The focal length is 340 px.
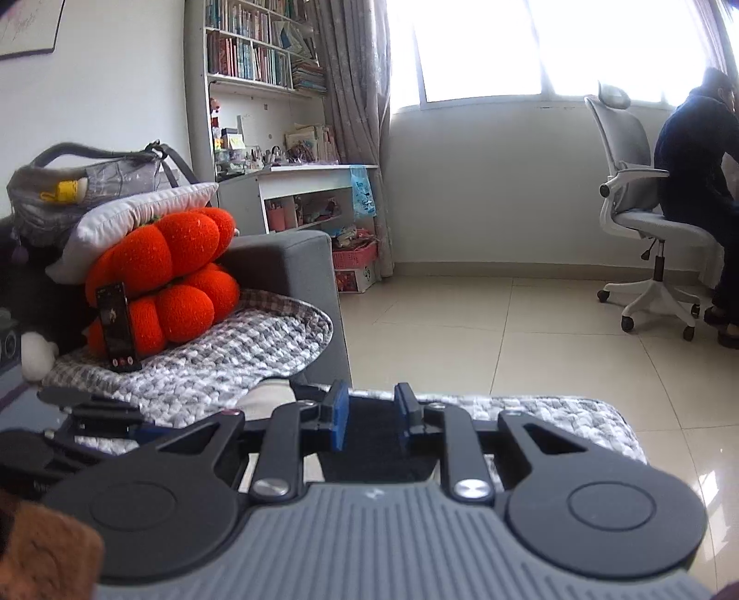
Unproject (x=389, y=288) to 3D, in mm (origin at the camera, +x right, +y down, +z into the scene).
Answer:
(106, -107, 2058)

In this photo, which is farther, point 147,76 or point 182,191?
point 147,76

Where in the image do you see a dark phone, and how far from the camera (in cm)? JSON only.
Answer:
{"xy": [118, 328], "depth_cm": 48.8}

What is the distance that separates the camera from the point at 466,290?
1.856 m

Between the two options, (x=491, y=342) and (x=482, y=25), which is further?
(x=482, y=25)

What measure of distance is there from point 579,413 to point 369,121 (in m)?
2.006

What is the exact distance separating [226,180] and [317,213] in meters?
0.707

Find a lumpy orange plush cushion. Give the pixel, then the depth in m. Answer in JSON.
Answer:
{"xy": [166, 277], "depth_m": 0.575}

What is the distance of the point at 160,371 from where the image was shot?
1.489ft

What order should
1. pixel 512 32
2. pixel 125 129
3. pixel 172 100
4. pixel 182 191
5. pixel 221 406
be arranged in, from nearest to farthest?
pixel 221 406 < pixel 182 191 < pixel 125 129 < pixel 172 100 < pixel 512 32

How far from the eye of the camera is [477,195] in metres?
1.883

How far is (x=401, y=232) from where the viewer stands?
2166 mm

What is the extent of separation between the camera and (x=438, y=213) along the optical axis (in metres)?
2.021

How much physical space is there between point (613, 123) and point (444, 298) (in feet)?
4.185

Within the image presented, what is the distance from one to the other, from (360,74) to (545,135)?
1.138 metres

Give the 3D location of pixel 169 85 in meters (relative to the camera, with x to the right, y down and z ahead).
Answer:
(-0.874, -0.952, 1.060)

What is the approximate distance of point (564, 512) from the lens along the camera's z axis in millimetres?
44

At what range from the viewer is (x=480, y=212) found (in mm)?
1914

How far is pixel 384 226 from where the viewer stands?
2071 millimetres
